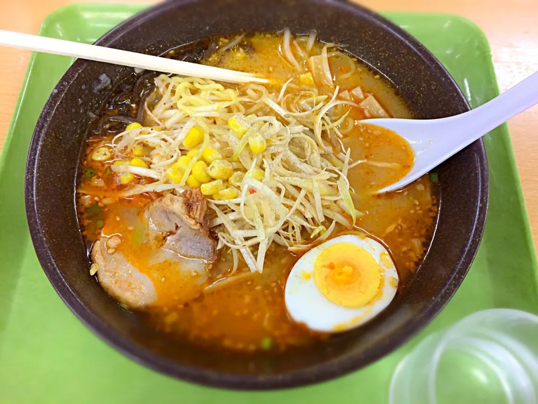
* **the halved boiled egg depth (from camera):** 20 cm
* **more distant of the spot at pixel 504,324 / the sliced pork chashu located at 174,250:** the sliced pork chashu located at 174,250
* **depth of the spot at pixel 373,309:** 20 cm
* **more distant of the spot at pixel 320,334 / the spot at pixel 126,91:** the spot at pixel 126,91
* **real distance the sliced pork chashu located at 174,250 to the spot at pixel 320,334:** 8 cm
